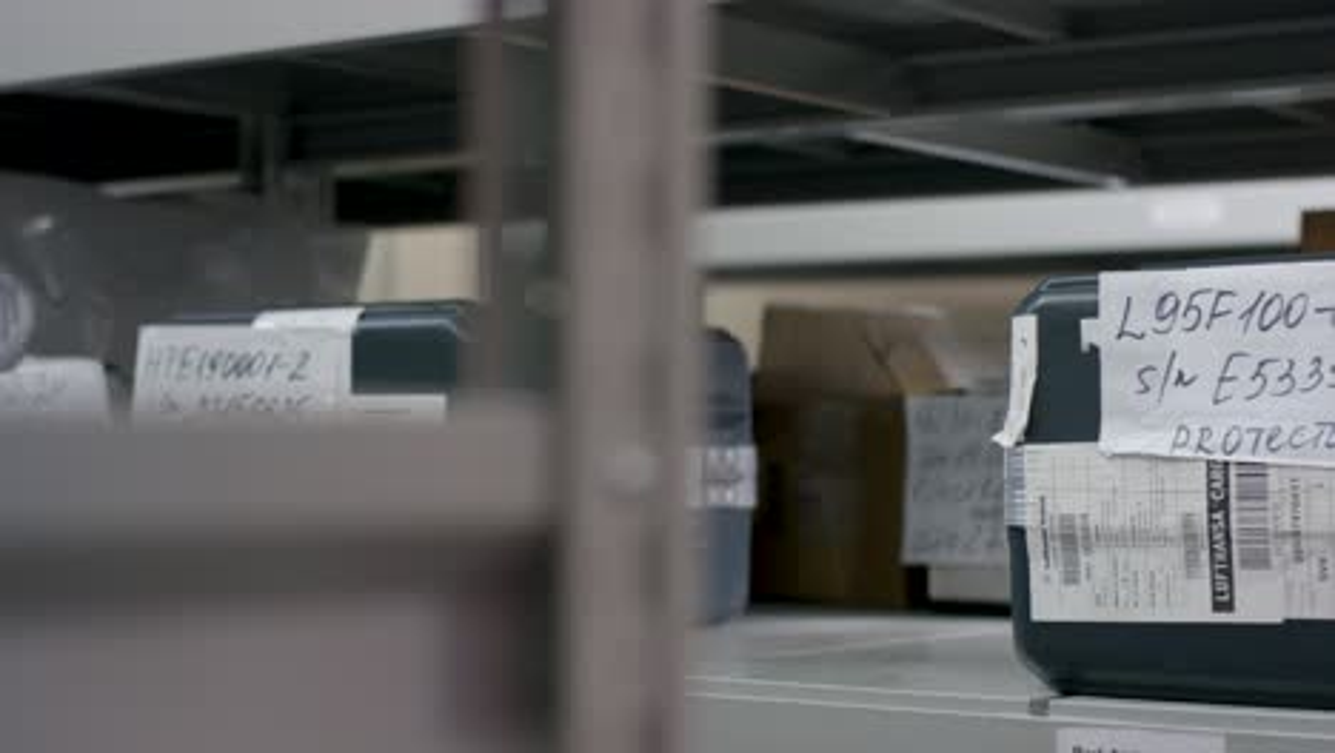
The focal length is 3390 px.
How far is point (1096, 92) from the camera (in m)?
3.965
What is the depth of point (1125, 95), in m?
3.926
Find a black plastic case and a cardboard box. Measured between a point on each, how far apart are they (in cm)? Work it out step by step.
Black plastic case: at (395, 343), depth ~ 358.4 cm
Cardboard box: at (837, 454), depth ~ 429.2 cm
Gap across the image ~ 52.1 cm
Depth gap = 429.2 - 358.4 = 70.8 cm
Straight-line distance = sqrt(gap across the image**2 + depth gap**2) = sqrt(52.1**2 + 70.8**2) = 87.9 cm
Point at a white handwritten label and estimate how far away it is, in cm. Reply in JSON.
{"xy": [241, 375], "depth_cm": 363.1}
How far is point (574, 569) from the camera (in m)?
2.178
